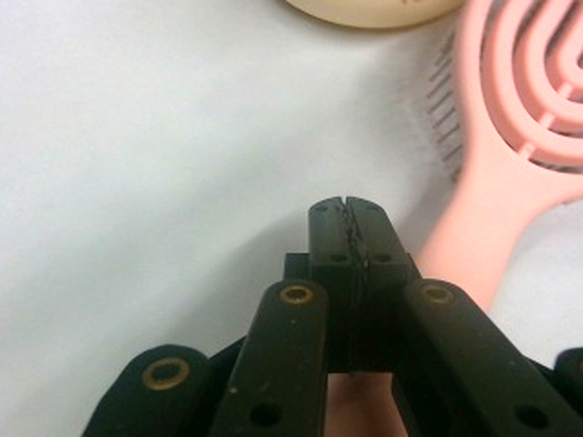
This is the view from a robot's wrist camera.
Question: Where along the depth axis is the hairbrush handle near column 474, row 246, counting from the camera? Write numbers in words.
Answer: Nine centimetres

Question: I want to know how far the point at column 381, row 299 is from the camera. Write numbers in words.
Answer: Eight centimetres

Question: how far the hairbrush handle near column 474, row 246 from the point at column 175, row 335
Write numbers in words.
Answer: Nine centimetres

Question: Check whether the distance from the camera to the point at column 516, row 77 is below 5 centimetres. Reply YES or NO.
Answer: NO

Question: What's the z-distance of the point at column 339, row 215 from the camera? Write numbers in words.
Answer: Ten centimetres

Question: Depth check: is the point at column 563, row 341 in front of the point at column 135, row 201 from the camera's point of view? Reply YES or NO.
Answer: YES

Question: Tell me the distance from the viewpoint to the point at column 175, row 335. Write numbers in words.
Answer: Twelve centimetres

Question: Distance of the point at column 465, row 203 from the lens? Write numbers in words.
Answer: Ten centimetres

